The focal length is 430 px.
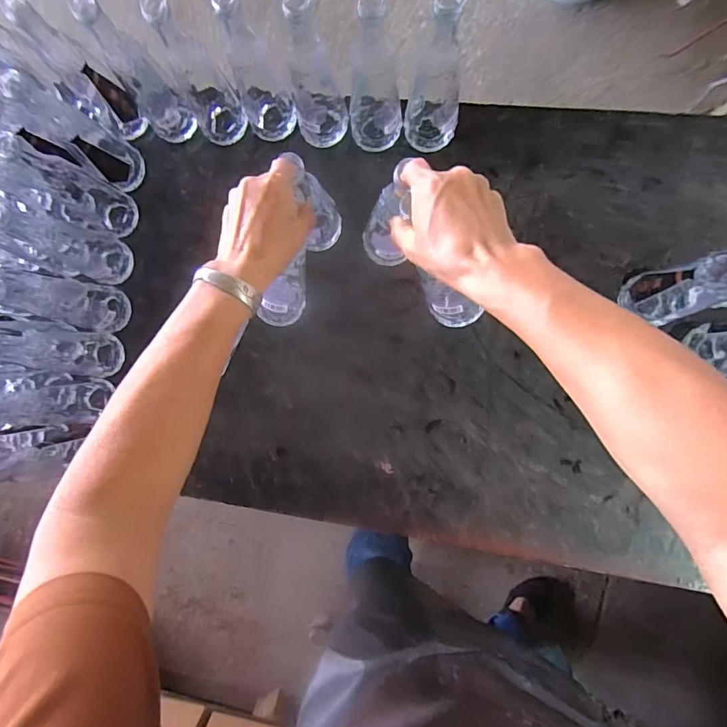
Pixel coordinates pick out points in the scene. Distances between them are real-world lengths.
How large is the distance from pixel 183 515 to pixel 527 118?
1.21 m

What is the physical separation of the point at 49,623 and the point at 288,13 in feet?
1.69

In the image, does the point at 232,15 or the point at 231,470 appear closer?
the point at 232,15

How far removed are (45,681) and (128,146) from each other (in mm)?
685

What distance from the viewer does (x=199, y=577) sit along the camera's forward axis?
123.7 cm

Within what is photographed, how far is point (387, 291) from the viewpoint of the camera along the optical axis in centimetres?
60.4

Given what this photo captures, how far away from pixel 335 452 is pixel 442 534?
0.19m

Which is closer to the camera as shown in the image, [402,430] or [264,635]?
[402,430]

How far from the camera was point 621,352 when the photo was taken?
0.26m

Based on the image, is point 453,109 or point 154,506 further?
point 453,109

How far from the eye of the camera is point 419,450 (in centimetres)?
61.9

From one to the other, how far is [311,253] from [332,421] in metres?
0.24

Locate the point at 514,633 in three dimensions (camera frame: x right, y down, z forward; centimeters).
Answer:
(35.4, 64.1, 103.0)

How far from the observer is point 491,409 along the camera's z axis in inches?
24.29

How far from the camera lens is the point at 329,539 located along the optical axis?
124.1cm

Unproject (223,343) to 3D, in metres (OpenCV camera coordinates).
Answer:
(-0.107, -0.014, 0.322)

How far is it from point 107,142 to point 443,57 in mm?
461

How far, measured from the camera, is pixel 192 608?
1.25m

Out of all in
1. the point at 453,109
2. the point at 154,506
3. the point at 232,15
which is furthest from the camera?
the point at 453,109

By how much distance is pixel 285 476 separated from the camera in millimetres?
640

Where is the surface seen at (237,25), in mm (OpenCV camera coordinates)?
(-132, -349, 457)

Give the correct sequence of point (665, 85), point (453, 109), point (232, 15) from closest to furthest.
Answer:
point (232, 15) < point (453, 109) < point (665, 85)

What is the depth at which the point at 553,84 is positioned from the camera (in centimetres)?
113.7
